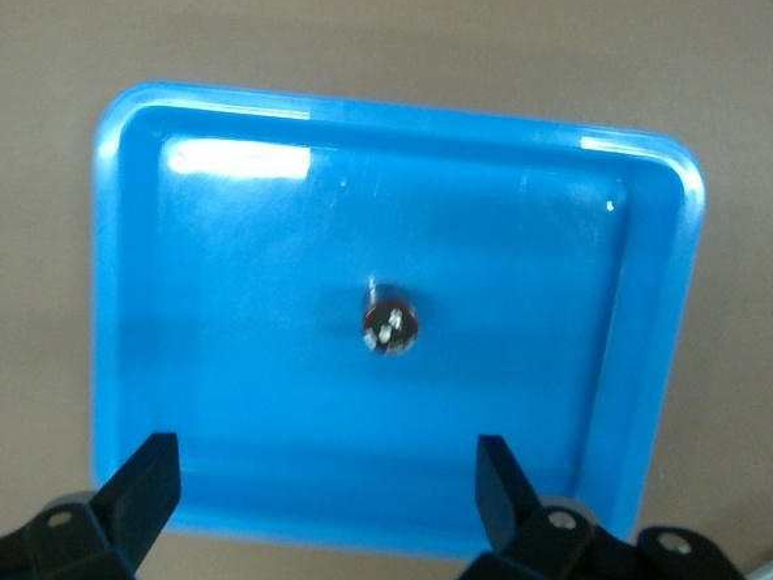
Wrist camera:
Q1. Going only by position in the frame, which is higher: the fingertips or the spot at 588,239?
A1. The spot at 588,239 is higher in the frame.

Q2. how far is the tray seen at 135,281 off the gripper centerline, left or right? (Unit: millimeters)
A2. The sideways correction needed to align the end effector with the tray seen at 135,281 is 123 mm left.

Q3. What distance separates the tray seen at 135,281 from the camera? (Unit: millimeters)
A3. The tray seen at 135,281 has a depth from the camera of 300 mm.

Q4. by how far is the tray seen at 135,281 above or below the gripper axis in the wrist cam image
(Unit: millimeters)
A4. Viewed through the wrist-mounted camera, the tray seen at 135,281 is displaced vertically from the gripper's boresight by 45 mm up.

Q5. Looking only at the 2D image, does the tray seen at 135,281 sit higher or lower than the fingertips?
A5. The tray seen at 135,281 is higher in the 2D image.

